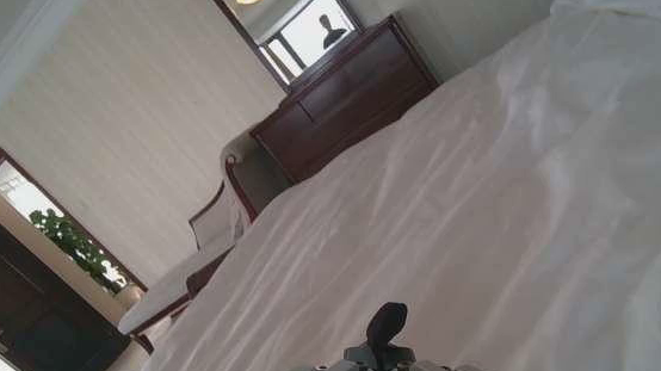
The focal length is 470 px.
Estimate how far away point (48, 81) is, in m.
3.618
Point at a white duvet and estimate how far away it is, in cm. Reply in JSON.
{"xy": [548, 208], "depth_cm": 46.1}
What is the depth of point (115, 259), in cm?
437.9
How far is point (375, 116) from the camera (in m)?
2.904
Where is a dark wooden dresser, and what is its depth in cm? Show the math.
Pixel: (368, 82)
Edges: (270, 155), (413, 49)
Size in pixels = sqrt((413 - 270)^2 + (155 - 49)^2) = 178 px
Real size ≈ 112.8 cm
Depth = focal length * real size / size in pixels = 470 * 112.8 / 178 = 297.8 cm
